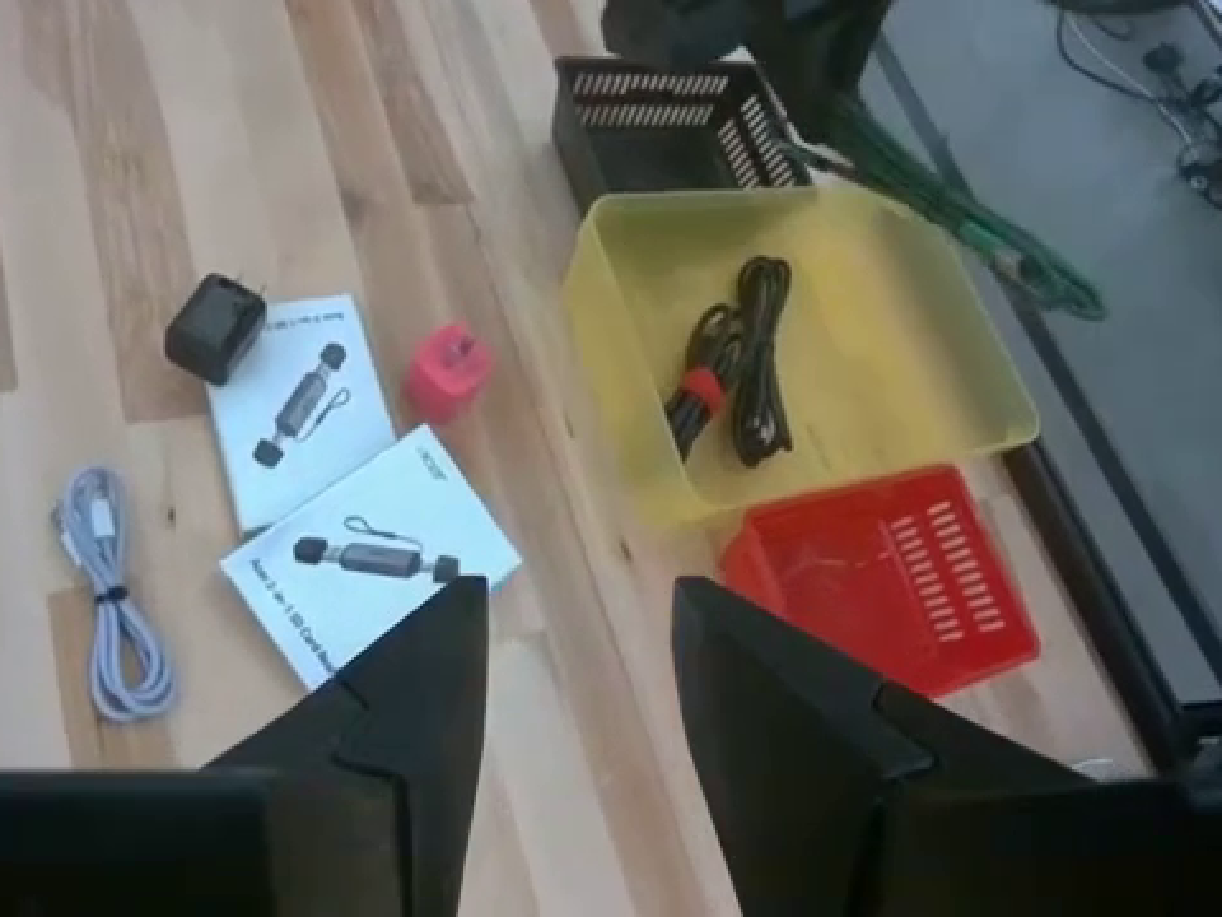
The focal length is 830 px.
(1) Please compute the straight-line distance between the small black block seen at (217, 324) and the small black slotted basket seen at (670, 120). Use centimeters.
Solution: about 35.6 cm
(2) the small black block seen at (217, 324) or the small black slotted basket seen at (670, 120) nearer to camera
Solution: the small black block
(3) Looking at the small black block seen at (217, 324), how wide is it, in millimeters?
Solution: about 34 mm
